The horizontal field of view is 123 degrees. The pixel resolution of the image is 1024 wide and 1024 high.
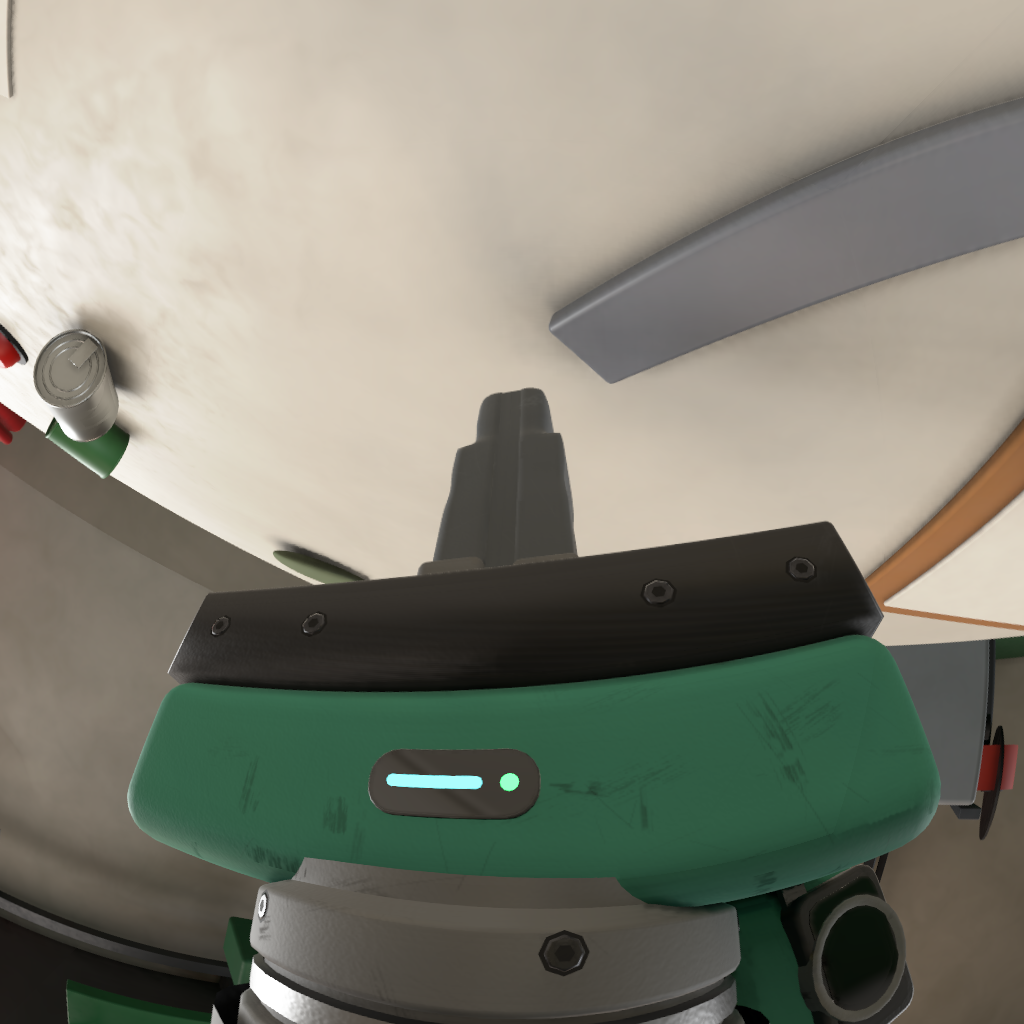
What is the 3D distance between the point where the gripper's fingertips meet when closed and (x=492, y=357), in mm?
54

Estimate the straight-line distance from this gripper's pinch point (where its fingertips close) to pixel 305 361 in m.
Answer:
0.146

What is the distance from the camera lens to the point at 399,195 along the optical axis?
0.412ft

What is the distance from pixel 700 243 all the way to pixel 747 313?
0.027 m

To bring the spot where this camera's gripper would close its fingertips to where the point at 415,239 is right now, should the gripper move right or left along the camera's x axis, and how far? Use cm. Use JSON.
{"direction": "left", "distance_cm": 3.5}

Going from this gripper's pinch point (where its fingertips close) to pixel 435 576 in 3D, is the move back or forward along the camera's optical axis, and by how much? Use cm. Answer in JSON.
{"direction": "back", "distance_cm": 8.0}

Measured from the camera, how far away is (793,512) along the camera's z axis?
0.726ft

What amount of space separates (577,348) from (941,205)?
125 millimetres

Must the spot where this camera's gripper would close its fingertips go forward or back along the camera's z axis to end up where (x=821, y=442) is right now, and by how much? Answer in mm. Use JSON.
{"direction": "forward", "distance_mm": 19}

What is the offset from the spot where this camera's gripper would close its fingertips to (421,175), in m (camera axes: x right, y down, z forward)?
(-0.029, -0.072, -0.032)

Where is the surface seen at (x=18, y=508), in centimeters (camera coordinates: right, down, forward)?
(-312.5, -2.2, 184.2)

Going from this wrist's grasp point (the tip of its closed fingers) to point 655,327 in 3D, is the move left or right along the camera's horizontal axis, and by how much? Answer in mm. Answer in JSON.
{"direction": "right", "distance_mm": 43}

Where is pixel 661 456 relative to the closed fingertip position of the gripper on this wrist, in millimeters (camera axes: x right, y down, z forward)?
(69, 4, 68)

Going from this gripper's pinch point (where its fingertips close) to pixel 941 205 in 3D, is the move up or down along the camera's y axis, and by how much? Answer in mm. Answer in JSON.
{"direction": "up", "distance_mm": 43}

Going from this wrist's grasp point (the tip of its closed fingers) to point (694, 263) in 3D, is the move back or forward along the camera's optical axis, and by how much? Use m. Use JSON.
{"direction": "back", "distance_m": 0.038}

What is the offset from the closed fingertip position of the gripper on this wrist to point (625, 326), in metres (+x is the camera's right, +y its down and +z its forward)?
(0.034, -0.029, -0.008)

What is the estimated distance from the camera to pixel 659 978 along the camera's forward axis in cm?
2.5

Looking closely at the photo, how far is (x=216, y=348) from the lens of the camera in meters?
0.237

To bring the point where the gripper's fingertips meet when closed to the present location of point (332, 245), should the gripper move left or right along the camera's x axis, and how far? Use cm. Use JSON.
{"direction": "left", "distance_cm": 7.0}

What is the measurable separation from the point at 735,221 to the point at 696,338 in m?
0.044
